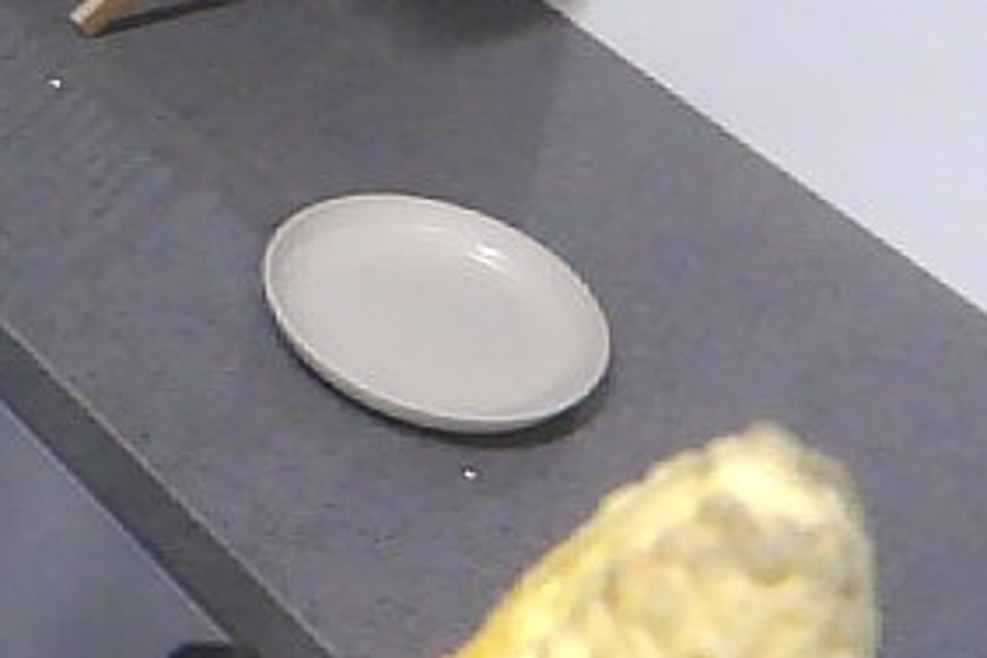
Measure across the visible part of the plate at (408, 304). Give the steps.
Real size ≈ 19.6 cm
Edges: (264, 256), (603, 369)
Apparent size = √((603 - 264)² + (369 - 256)²) = 357 px
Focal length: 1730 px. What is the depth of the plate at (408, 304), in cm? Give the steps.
Depth = focal length × real size / apparent size = 1730 × 19.6 / 357 = 95.0 cm
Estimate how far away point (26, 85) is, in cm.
104.5
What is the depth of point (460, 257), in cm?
102.3
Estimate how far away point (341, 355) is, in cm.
91.5
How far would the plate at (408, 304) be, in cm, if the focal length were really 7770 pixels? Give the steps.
Depth = focal length × real size / apparent size = 7770 × 19.6 / 357 = 426.6 cm
